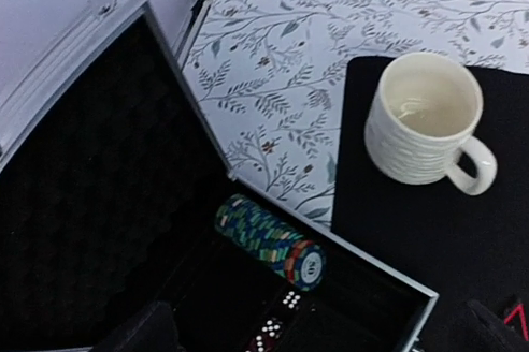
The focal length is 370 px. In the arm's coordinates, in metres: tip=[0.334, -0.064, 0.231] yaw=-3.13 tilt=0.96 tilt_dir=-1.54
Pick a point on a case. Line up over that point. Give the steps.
Case: pixel (101, 176)
Spot straight below the gripper: (320, 327)
Gap right in the picture ≈ -0.121 m
Gap up in the picture ≈ 0.070 m
Picture right, in the arm's axes = (cos(yaw), sin(yaw)) = (cos(-3.13), sin(-3.13)) = (-1.000, -0.012)
Picture up, in the arm's axes = (-sin(yaw), cos(yaw)) = (0.012, -1.000)
Move = gap right · picture right + gap up · picture up = -0.121 · (-1.000, -0.012) + 0.070 · (0.012, -1.000) = (0.122, -0.069) m
Goal = tip + move = (0.334, -0.064) + (0.122, -0.069) = (0.456, -0.133) m
Distance to move = √(0.122² + (-0.069)²) = 0.140 m
Lined up before the move (within 0.02 m)? 0.140 ≥ 0.02, so no
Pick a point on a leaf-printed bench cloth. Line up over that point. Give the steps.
Leaf-printed bench cloth: pixel (280, 35)
Spot straight below the gripper: (320, 327)
Gap right in the picture ≈ -0.048 m
Gap up in the picture ≈ 0.332 m
Picture right, in the arm's axes = (cos(yaw), sin(yaw)) = (cos(-3.13), sin(-3.13)) = (-1.000, -0.012)
Picture up, in the arm's axes = (-sin(yaw), cos(yaw)) = (0.012, -1.000)
Move = gap right · picture right + gap up · picture up = -0.048 · (-1.000, -0.012) + 0.332 · (0.012, -1.000) = (0.052, -0.331) m
Goal = tip + move = (0.334, -0.064) + (0.052, -0.331) = (0.386, -0.395) m
Distance to move = √(0.052² + (-0.331)²) = 0.335 m
Lined up before the move (within 0.02 m)? 0.335 ≥ 0.02, so no
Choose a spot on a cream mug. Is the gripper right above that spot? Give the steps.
Cream mug: pixel (426, 111)
Spot straight below the gripper: (320, 327)
Gap right in the picture ≈ 0.107 m
Gap up in the picture ≈ 0.200 m
Picture right, in the arm's axes = (cos(yaw), sin(yaw)) = (cos(-3.13), sin(-3.13)) = (-1.000, -0.012)
Picture up, in the arm's axes = (-sin(yaw), cos(yaw)) = (0.012, -1.000)
Move = gap right · picture right + gap up · picture up = 0.107 · (-1.000, -0.012) + 0.200 · (0.012, -1.000) = (-0.105, -0.201) m
Goal = tip + move = (0.334, -0.064) + (-0.105, -0.201) = (0.229, -0.265) m
Distance to move = √((-0.105)² + (-0.201)²) = 0.227 m
Lined up (within 0.02 m)? 0.227 ≥ 0.02, so no
